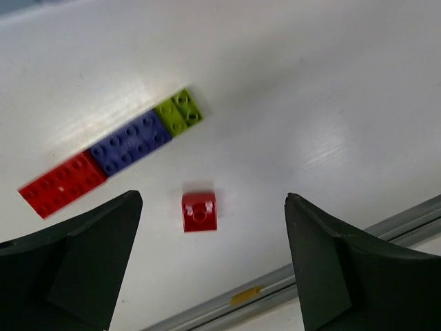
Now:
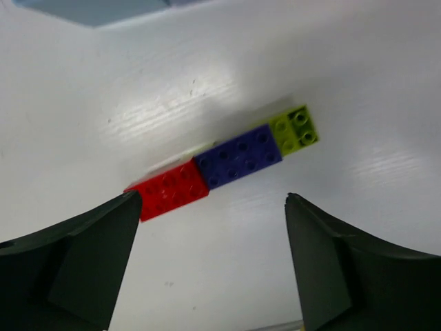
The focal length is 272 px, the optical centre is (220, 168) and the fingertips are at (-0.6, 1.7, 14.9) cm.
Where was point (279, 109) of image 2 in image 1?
[165, 96]
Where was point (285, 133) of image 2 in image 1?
[171, 115]
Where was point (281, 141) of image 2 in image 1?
[168, 123]
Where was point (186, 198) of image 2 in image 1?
[83, 188]
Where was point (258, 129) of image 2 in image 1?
[144, 114]
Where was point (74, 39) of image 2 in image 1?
out of view
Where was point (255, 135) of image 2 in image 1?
[141, 119]
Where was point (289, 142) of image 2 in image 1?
[176, 123]
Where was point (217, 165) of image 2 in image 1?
[110, 151]
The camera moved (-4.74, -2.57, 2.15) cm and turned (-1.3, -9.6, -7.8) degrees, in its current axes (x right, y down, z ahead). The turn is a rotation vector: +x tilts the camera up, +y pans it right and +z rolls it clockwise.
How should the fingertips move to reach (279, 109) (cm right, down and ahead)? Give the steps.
Same point in image 1: (165, 96)
Lens distortion: small
Corrected for the turn = (165, 96) rotated by (1.3, 9.6, 7.8) degrees = (221, 87)
Parallax in x = 221 - 279 = -58 px
Pixels from centre = 221 - 220 = 1 px
Depth = (focal length · move right - pixels from centre · move ahead) / parallax = (272 · (-4.74) - 1 · 2.15) / (-58) = (-1289.28 - 2.15) / (-58) = -1291.43 / (-58) = 22.3 cm
Right of the camera = (x - centre x) · depth / focal length = (279 - 220) · 22.3 / 272 = 4.8 cm
Down from the camera = (y - centre y) · depth / focal length = (109 - 168) · 22.3 / 272 = -4.8 cm
From the fingertips = (right, down, depth) - fingertips = (4.8, -4.8, 22.3) - (-0.6, 1.7, 14.9) = (5.4, -6.5, 7.4) cm
Between the fingers? no
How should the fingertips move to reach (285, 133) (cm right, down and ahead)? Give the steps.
Same point in image 1: (171, 115)
Lens distortion: small
Corrected for the turn = (171, 115) rotated by (1.3, 9.6, 7.8) degrees = (225, 106)
Parallax in x = 225 - 285 = -60 px
Pixels from centre = 225 - 220 = 5 px
Depth = (focal length · move right - pixels from centre · move ahead) / parallax = (272 · (-4.74) - 5 · 2.15) / (-60) = (-1289.28 - 10.75) / (-60) = -1300.03 / (-60) = 21.7 cm
Right of the camera = (x - centre x) · depth / focal length = (285 - 220) · 21.7 / 272 = 5.2 cm
Down from the camera = (y - centre y) · depth / focal length = (133 - 168) · 21.7 / 272 = -2.8 cm
From the fingertips = (right, down, depth) - fingertips = (5.2, -2.8, 21.7) - (-0.6, 1.7, 14.9) = (5.8, -4.5, 6.8) cm
Between the fingers? no
